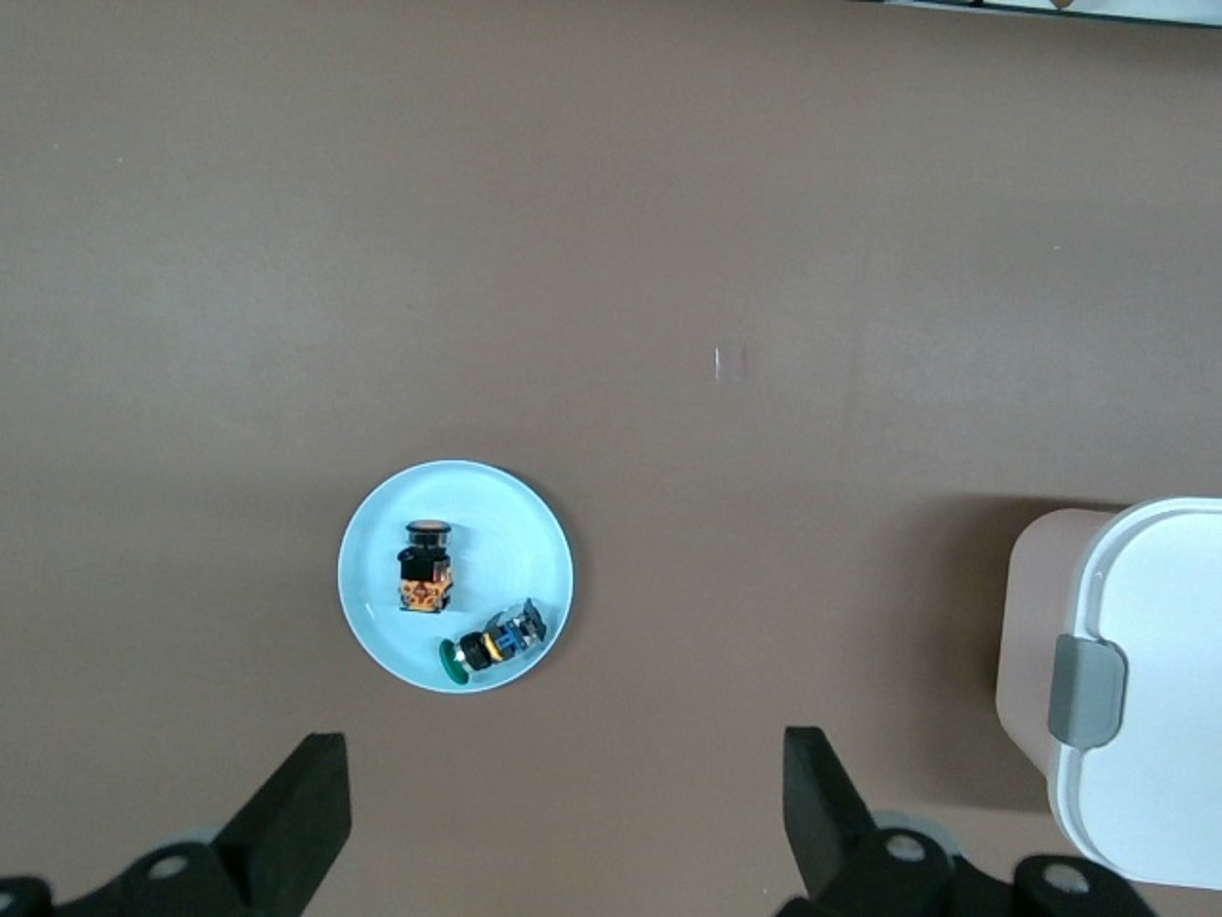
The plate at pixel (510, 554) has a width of 0.19 metres.
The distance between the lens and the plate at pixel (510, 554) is 0.59 metres.
